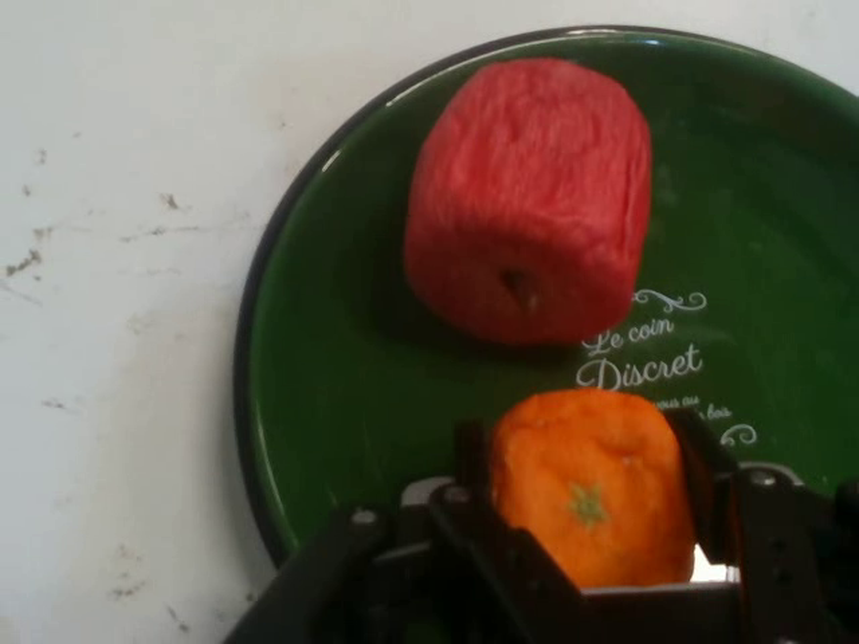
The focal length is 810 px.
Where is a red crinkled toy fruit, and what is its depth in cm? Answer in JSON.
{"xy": [529, 200], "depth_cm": 19.8}
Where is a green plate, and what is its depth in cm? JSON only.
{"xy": [356, 385], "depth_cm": 23.9}
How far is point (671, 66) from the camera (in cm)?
26.5
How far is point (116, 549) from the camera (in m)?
0.22
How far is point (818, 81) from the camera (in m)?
0.26
